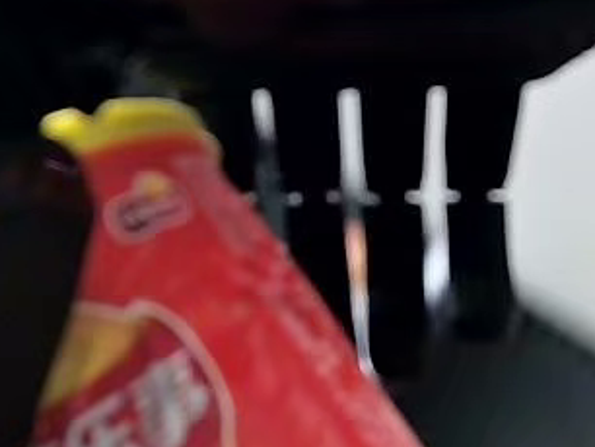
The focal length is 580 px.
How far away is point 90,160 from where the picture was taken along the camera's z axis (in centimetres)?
7.5

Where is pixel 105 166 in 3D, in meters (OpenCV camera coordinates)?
(-0.023, -0.007, 0.076)

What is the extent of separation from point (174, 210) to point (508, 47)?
46 mm

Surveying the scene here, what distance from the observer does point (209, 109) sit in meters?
0.11

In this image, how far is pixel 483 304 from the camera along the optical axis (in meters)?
0.11

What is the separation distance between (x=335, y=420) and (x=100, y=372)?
2.8 cm

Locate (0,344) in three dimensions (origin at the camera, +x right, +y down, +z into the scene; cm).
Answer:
(-3.0, 1.2, 6.4)

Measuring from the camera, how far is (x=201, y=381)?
0.07 meters

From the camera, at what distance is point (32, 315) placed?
6.7 centimetres

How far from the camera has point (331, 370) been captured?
7.3 centimetres

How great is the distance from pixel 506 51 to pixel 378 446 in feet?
0.17

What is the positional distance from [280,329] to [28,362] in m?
0.03

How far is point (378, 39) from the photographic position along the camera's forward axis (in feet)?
0.21

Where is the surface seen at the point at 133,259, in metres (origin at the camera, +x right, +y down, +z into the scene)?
(-0.019, 0.004, 0.073)

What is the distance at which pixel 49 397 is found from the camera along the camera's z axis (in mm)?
73

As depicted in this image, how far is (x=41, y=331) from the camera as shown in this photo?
0.07 m
